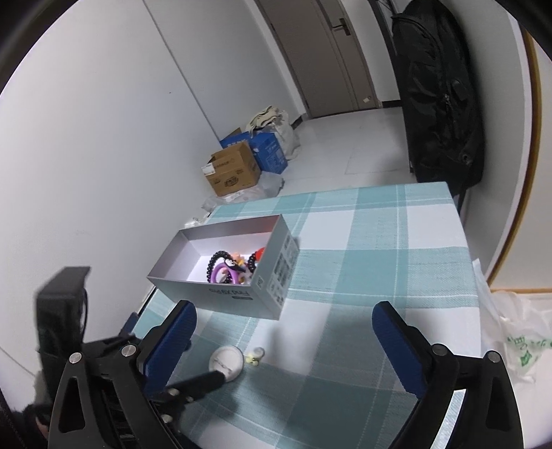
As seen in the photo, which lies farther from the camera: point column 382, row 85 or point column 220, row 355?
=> The farther one is point column 382, row 85.
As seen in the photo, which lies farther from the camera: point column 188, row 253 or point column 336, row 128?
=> The farther one is point column 336, row 128.
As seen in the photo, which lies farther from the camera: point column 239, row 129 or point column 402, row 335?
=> The farther one is point column 239, row 129.
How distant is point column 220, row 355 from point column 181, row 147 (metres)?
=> They're about 1.200 metres apart.
